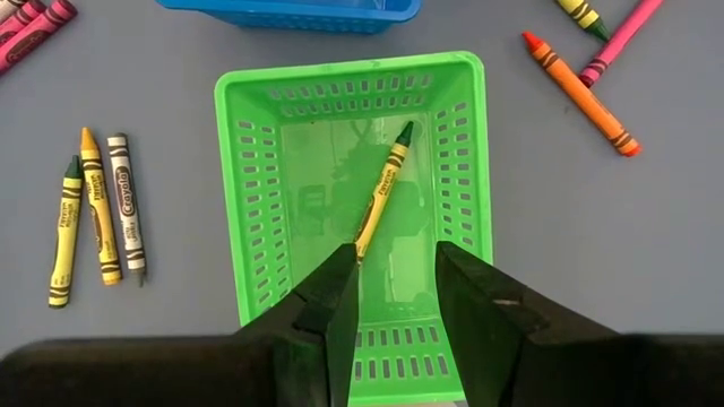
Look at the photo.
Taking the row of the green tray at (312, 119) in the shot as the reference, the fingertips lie below it.
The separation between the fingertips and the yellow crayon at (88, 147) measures 7.8 in.
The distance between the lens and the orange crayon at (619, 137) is 7.9 in.
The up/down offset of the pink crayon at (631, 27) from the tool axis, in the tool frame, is 3.0 in up.
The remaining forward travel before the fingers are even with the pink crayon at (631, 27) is 4.7 in.
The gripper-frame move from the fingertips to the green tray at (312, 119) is 1.5 in left, 1.1 in up and 4.5 in forward.
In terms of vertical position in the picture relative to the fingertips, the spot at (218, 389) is further down.
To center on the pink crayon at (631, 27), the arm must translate right.
